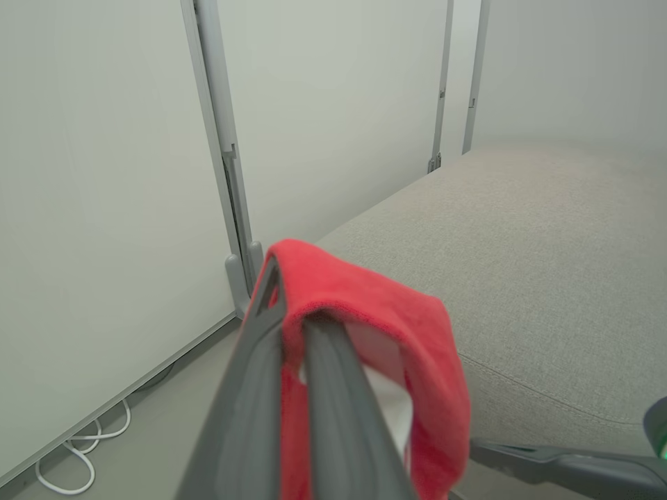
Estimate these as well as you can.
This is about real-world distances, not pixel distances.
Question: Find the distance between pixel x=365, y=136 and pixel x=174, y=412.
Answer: 0.964 meters.

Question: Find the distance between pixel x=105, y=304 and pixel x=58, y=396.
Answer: 0.187 meters.

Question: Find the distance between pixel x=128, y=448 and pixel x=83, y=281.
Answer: 0.365 meters.

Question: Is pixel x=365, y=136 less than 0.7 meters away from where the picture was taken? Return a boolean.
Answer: False

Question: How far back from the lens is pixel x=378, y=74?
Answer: 1.074 meters.

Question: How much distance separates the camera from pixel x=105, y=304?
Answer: 0.605 meters.

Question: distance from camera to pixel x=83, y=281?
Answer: 0.561 meters.

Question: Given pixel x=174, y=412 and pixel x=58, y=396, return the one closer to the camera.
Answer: Pixel x=58, y=396.

